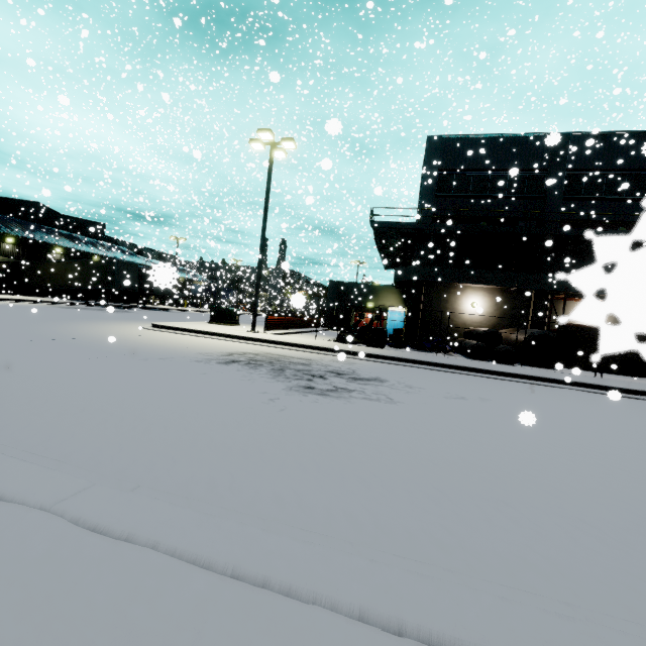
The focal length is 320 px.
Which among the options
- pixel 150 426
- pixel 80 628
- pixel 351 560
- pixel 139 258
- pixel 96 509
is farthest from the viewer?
pixel 139 258

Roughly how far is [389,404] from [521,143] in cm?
2409

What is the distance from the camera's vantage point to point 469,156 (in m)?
22.7

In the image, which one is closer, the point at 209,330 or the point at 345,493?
the point at 345,493

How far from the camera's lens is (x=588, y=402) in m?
9.05

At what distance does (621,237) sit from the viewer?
22 cm

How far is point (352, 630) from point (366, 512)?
4.50ft

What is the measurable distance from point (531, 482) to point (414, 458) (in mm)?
1261

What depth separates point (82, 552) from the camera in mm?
1646

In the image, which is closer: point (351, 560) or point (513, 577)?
point (351, 560)

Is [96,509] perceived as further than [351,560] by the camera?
Yes

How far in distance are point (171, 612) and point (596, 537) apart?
10.7 feet

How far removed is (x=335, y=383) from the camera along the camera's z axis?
7.77 metres

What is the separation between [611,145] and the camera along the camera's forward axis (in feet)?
67.9

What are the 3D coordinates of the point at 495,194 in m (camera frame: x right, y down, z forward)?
(11.94, -8.93, 22.41)

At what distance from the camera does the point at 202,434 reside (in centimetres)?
390

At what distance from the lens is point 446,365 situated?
40.4 feet

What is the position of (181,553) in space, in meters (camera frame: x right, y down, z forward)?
(-0.74, 1.20, 1.68)

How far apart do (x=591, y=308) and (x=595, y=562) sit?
3.35 m

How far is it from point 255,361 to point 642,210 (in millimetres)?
25876

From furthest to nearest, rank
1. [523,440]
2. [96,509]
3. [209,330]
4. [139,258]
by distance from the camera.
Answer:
[139,258]
[209,330]
[523,440]
[96,509]

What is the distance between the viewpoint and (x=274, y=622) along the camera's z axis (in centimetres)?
140

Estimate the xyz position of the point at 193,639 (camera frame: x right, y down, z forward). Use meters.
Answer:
(-0.52, 1.26, 1.28)
